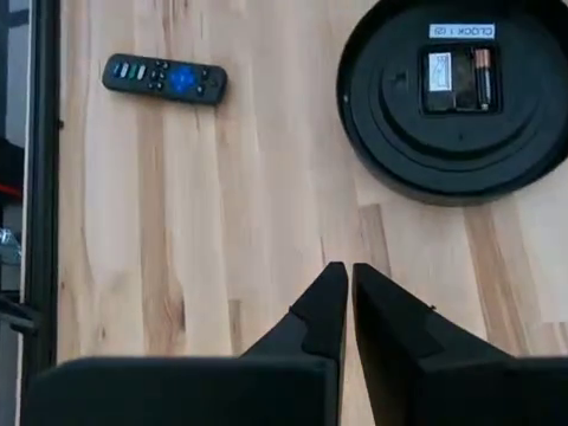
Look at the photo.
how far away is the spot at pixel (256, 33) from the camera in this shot 0.417 meters.
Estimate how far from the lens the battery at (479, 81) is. 0.301 meters.
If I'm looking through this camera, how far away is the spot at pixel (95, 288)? 0.399 meters.
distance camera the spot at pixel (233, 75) 0.413 meters.
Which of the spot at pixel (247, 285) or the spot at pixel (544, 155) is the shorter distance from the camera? The spot at pixel (544, 155).
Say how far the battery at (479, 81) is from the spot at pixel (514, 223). 0.126 meters.
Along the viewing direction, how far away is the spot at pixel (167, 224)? 0.394 meters.
